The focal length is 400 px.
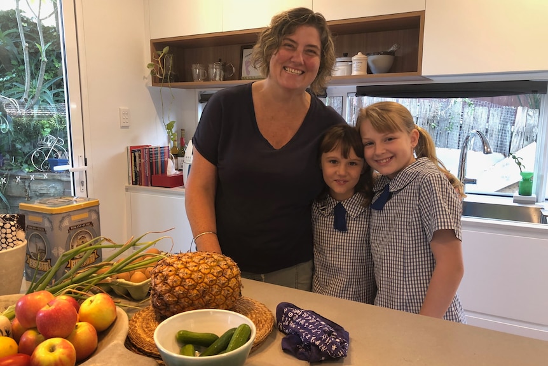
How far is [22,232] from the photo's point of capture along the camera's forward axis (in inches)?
34.2

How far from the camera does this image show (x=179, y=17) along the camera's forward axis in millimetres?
2680

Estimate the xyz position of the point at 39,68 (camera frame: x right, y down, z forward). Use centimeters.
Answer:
(-133, -65, 228)

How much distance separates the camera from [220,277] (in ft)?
2.57

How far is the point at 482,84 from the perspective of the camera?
225 centimetres

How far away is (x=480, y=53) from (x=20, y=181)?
252 centimetres

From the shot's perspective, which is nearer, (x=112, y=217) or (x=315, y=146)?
(x=315, y=146)

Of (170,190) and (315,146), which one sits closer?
(315,146)

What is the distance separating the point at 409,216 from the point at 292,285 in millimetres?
453

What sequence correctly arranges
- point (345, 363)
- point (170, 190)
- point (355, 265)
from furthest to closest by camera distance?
point (170, 190)
point (355, 265)
point (345, 363)

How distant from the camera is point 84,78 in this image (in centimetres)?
244

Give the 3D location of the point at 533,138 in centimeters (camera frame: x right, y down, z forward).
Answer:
(148, -25, 229)

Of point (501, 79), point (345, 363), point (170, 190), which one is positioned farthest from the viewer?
point (170, 190)

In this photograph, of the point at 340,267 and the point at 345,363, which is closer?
the point at 345,363

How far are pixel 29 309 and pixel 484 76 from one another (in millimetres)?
2160

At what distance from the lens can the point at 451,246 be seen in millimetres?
1052

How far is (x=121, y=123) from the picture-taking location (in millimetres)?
2705

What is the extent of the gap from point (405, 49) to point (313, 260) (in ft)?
5.24

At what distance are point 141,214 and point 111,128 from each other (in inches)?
24.0

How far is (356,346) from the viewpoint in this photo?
741 mm

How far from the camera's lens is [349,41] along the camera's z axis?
2.52 meters

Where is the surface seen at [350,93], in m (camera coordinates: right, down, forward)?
(0.51, -0.59, 2.66)

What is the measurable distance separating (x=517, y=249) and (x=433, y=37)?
42.7 inches
